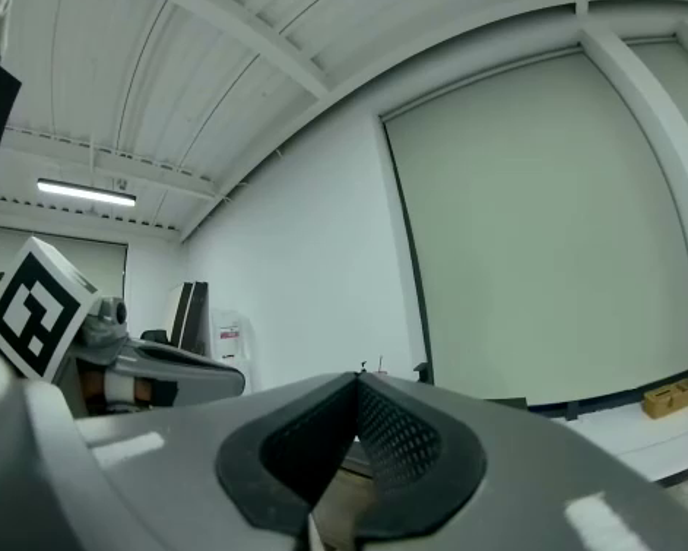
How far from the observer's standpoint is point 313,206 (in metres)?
1.495

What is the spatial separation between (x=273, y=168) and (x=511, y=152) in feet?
6.058

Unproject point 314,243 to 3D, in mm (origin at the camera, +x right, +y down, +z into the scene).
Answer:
(-198, -216, 1459)

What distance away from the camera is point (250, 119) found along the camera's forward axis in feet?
5.091

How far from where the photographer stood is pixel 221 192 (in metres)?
2.249

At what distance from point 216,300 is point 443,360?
240.5cm

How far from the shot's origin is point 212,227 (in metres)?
2.628

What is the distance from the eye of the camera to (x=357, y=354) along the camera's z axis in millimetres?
1210

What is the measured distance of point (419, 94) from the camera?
115.3 cm

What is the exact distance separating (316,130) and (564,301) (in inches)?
77.63

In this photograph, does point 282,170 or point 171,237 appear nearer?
point 282,170

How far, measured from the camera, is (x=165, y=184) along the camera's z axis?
1.857m

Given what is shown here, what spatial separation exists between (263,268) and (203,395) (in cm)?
178.5

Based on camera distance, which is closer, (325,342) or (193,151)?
(325,342)

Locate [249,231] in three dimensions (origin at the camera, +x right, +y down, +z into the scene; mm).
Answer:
(-917, -416, 2011)

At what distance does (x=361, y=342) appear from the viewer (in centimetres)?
119.7

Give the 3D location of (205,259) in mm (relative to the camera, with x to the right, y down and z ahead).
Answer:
(-1859, -205, 2694)

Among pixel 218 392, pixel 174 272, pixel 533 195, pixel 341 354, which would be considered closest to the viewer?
pixel 218 392

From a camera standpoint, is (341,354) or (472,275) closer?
(472,275)

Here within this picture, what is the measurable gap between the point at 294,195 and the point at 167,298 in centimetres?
285.0

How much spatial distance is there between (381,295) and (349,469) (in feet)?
2.596

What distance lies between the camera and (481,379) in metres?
0.957

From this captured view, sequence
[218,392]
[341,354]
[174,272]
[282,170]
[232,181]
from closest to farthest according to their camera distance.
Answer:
[218,392]
[341,354]
[282,170]
[232,181]
[174,272]
